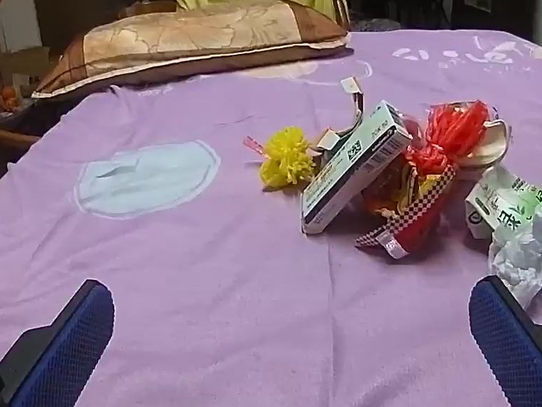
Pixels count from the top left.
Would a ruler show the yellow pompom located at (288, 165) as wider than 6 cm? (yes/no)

No

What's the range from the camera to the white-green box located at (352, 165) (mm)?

I'd say 307 mm.

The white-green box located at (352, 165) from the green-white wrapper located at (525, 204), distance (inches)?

approx 5.0 in

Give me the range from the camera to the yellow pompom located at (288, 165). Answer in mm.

378 mm.

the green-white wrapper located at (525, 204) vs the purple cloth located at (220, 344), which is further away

I'd go with the green-white wrapper.

